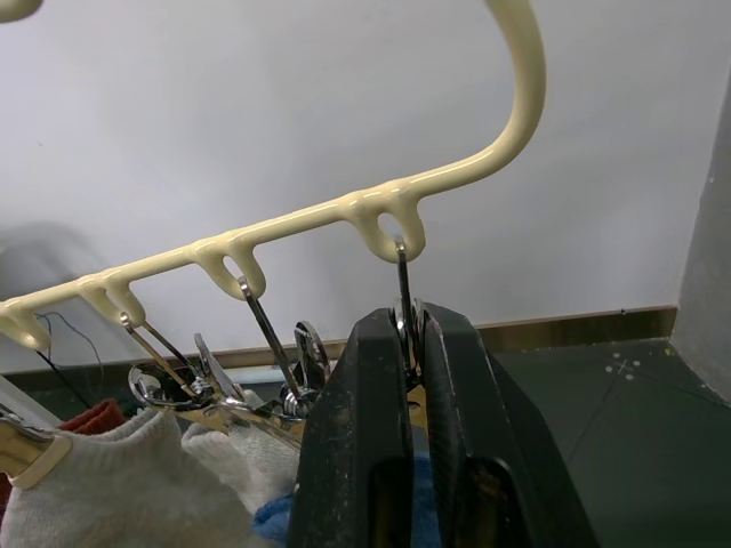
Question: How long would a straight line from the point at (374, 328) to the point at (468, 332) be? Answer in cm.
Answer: 1.8 centimeters.

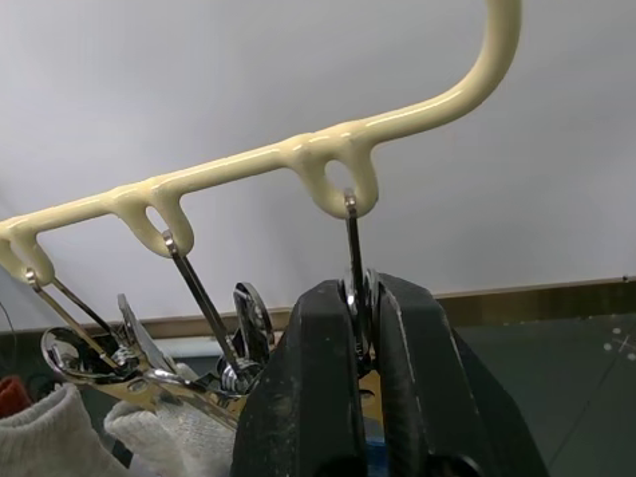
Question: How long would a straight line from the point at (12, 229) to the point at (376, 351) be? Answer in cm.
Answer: 10.5 centimeters.

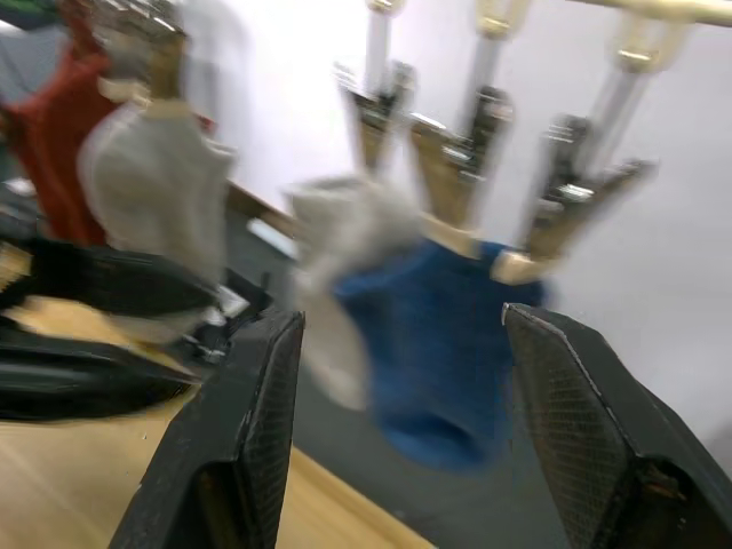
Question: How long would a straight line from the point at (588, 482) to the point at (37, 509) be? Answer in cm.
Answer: 29.2 centimeters.

